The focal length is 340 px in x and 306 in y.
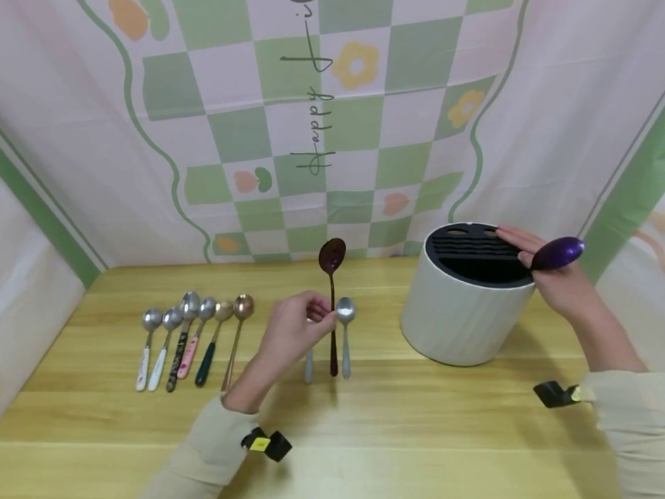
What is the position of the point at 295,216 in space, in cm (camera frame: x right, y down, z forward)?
(-7.2, -7.1, 64.0)

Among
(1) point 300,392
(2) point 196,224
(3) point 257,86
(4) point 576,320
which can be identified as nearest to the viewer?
(4) point 576,320

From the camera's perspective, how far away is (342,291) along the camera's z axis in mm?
659

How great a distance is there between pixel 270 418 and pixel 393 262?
423mm

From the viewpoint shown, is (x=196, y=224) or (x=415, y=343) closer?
(x=415, y=343)

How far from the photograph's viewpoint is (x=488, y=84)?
0.514 m

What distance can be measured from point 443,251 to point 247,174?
33.5 centimetres

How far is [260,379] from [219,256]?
43.2cm

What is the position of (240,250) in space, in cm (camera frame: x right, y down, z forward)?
(-20.2, 0.3, 72.2)

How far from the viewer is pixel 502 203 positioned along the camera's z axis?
2.221 ft

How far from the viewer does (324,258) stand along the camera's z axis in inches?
17.22

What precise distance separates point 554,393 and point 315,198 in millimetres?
445

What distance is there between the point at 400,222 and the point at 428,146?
0.604 feet

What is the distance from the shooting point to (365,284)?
682 millimetres

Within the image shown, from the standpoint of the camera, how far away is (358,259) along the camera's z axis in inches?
29.38

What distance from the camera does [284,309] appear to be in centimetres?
40.4

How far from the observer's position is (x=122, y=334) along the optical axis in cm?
59.1

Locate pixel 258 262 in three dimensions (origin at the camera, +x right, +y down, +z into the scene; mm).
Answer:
(-170, 34, 753)

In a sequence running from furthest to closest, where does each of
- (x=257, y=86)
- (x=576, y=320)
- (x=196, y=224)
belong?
(x=196, y=224) → (x=257, y=86) → (x=576, y=320)

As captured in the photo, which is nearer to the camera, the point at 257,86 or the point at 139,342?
the point at 257,86

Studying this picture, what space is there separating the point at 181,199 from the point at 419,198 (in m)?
0.436

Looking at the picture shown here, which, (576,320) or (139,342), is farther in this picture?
(139,342)

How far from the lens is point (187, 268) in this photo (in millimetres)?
744
